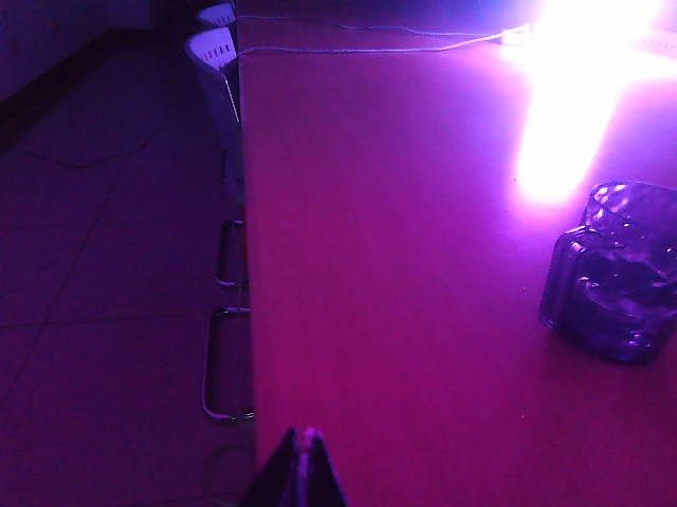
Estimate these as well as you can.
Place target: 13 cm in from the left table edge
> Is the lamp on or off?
On
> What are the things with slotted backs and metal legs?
They are chairs.
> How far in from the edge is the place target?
13 cm
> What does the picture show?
A long table under bright purple-pink light, with a dark, glossy see-through object on it, a cord at the far end and chairs along its left side.
> How distant is the point at (616, 273) from the gripper fingertips? Report lengths in centimetres. Round it.
26 centimetres
